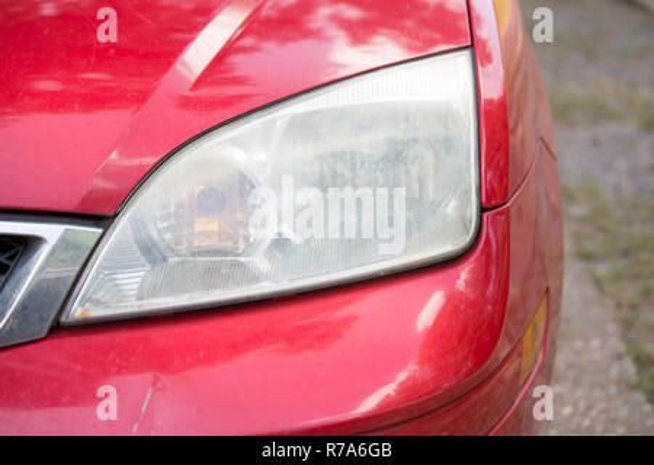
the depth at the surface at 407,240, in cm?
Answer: 106.9
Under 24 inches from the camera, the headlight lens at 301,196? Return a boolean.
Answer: False
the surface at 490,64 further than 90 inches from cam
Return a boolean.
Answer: False
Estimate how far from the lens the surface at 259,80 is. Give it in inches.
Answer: 42.8
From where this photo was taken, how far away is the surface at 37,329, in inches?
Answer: 40.8
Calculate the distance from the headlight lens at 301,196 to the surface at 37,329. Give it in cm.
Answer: 29.6
